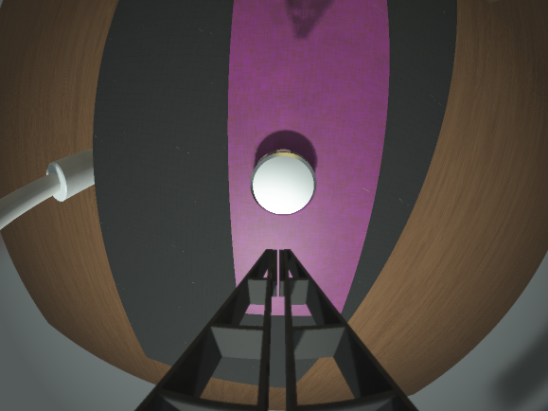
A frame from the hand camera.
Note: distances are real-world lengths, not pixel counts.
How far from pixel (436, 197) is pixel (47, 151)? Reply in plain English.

distance from pixel (47, 151) to pixel (436, 197) is roughly 110.8 inches

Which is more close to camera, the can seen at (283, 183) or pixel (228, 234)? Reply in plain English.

Out of the can seen at (283, 183) and pixel (228, 234), closest to the camera is the can seen at (283, 183).

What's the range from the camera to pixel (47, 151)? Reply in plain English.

Pixel (47, 151) has a depth from the camera of 38.5 inches.

